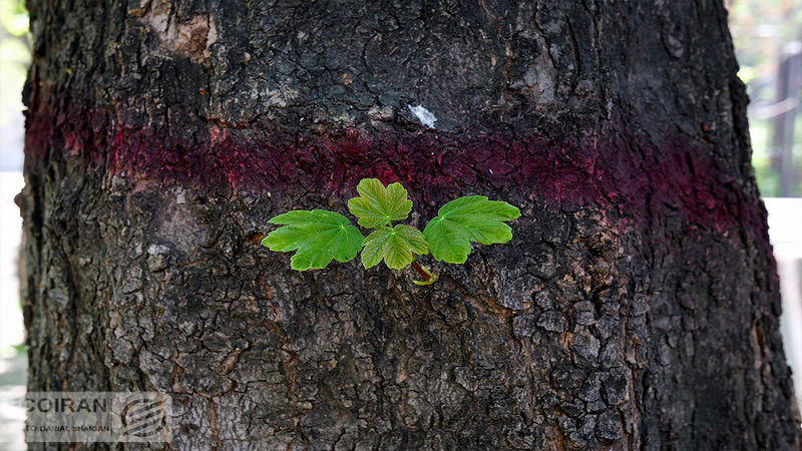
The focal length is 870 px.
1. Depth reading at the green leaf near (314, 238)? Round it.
Around 51 cm.
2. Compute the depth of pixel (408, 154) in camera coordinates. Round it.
Roughly 57 cm.
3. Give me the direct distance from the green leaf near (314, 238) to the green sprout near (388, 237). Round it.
Close to 4 cm.
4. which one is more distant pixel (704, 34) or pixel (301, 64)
Pixel (704, 34) sits farther back.
